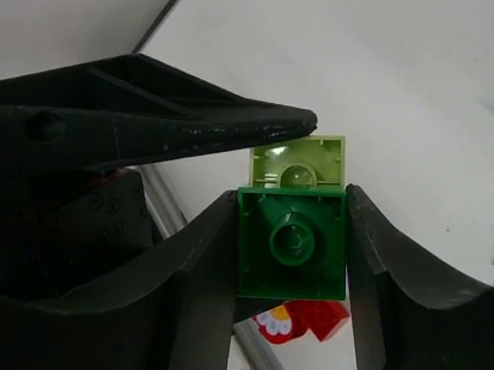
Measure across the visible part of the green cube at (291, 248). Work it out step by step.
Physical span: about 3.2 cm
Edge pixels: (291, 189), (291, 298)
Span in the image = 298 - 189 = 109 px
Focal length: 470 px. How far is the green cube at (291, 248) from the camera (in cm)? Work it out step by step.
Distance = focal length * physical span / span in the image = 470 * 3.2 / 109 = 13.8 cm
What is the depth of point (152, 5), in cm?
73.3
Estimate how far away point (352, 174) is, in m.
0.468
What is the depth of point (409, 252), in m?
0.091
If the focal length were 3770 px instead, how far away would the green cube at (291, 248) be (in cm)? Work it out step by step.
Distance = focal length * physical span / span in the image = 3770 * 3.2 / 109 = 110.7 cm
